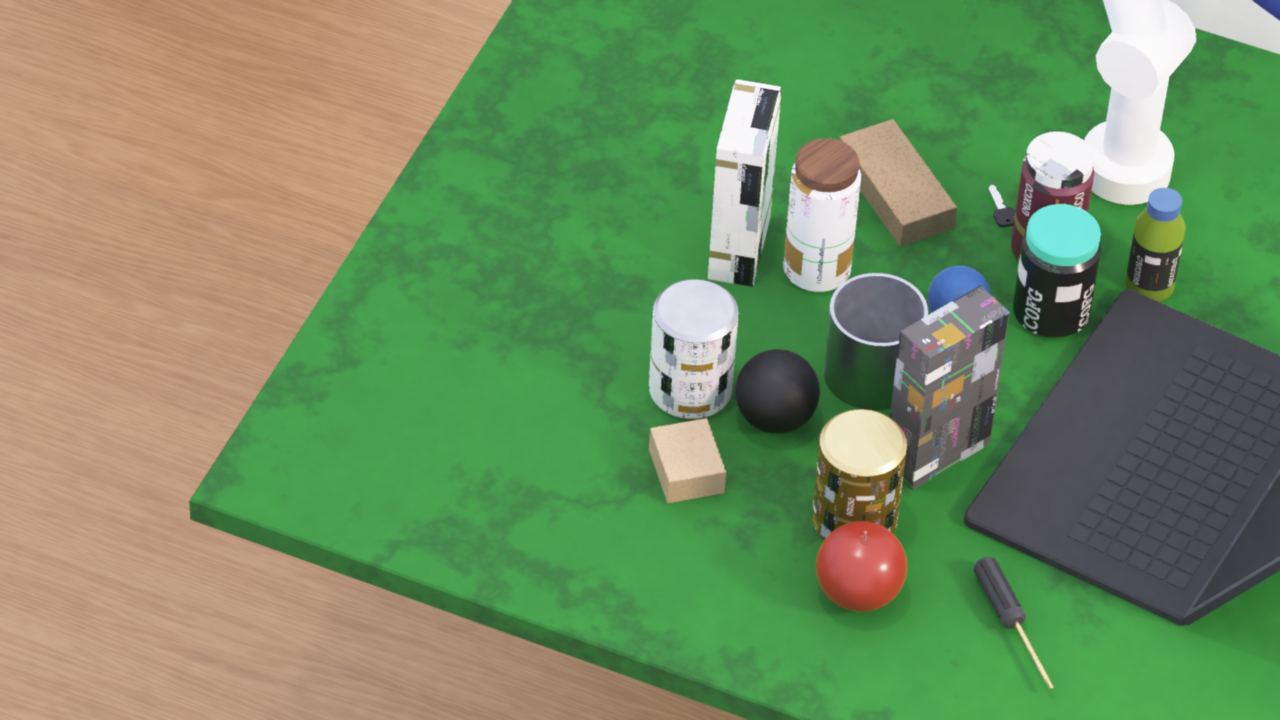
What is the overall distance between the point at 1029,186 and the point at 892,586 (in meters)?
0.441

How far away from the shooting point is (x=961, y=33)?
4.240 m

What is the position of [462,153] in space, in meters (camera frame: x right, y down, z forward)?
(-0.165, -0.192, 4.109)

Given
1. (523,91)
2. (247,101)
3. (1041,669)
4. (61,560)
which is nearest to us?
(1041,669)

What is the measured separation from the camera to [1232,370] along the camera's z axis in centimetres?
394.7

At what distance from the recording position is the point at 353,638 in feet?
15.290

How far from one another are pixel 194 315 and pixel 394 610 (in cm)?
47.9

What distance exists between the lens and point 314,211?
199.54 inches

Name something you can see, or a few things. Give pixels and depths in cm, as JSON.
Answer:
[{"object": "can", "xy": [693, 349], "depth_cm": 382.8}, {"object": "box", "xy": [948, 383], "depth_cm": 377.6}]

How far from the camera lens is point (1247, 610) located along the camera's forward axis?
3.782 metres

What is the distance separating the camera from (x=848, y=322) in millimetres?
3945

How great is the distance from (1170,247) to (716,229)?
0.408 metres

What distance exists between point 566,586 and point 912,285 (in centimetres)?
42.0

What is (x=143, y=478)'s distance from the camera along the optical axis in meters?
4.795

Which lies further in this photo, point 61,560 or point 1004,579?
point 61,560

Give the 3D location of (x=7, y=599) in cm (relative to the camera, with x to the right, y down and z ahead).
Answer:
(-67.0, 25.4, 467.8)

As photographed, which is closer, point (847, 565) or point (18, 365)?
point (847, 565)

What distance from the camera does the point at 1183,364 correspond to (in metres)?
3.951
